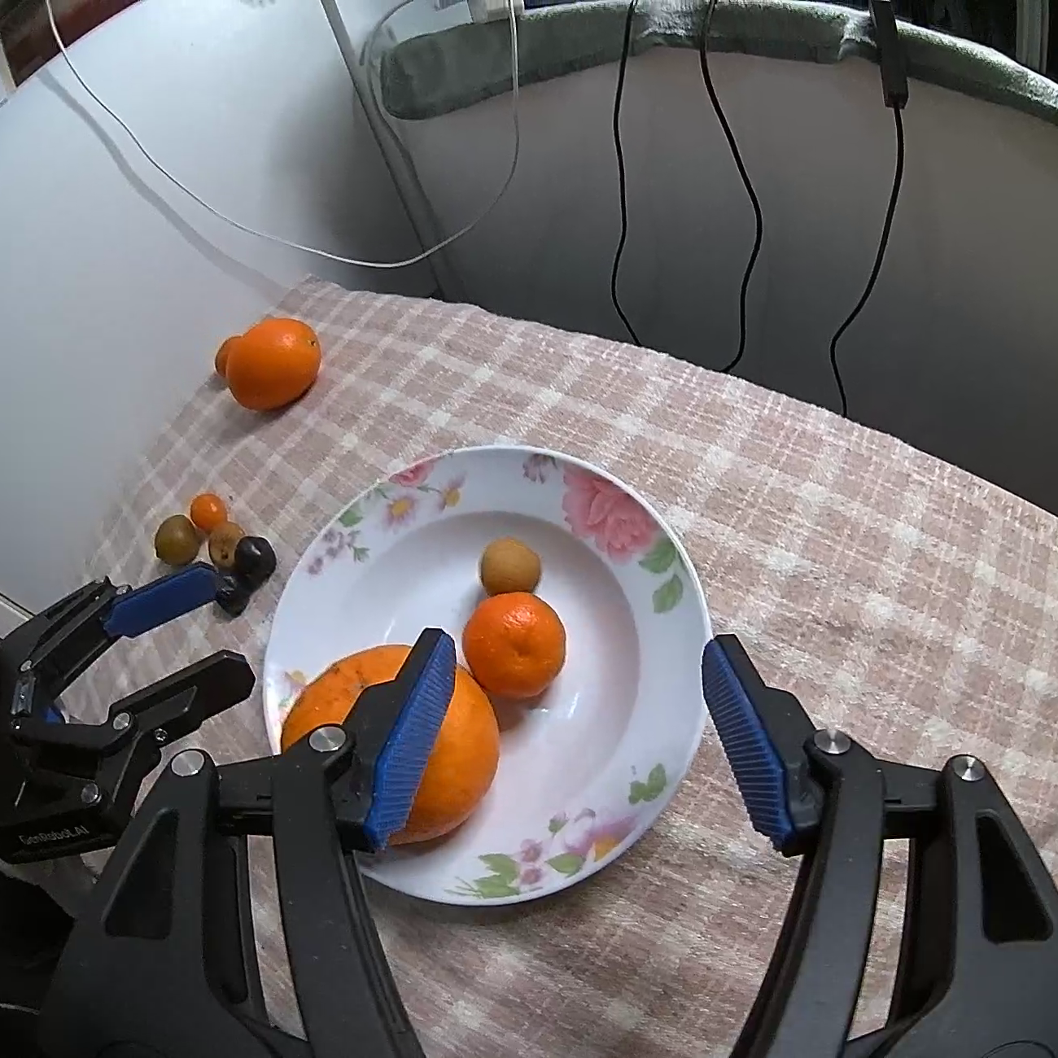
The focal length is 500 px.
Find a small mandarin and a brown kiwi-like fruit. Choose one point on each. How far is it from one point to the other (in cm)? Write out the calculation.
Small mandarin: pixel (513, 644), depth ~ 16.1 cm
Brown kiwi-like fruit: pixel (509, 565), depth ~ 18.8 cm
Gap in the image plane ~ 2.4 cm
Depth gap = 18.8 - 16.1 = 2.7 cm
Total distance = sqrt(gap in the image plane**2 + depth gap**2) = sqrt(2.4**2 + 2.7**2) = 3.6 cm
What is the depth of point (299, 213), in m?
0.385
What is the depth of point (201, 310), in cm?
34.7
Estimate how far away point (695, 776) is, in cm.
16.0
